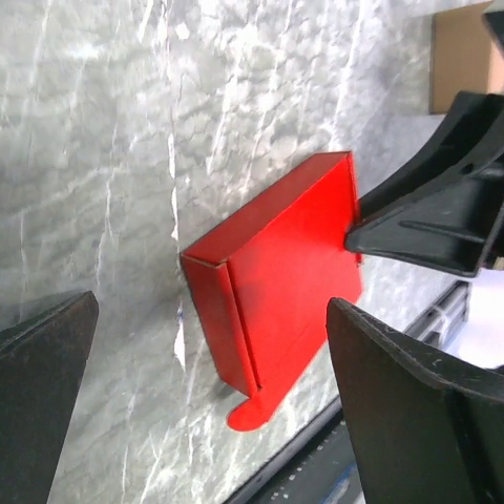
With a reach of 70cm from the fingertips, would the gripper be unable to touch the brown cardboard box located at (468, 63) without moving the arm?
No.
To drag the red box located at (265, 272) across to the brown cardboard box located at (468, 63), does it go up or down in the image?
up
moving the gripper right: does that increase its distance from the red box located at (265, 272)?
No.
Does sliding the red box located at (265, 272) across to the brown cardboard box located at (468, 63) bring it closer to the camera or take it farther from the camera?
farther
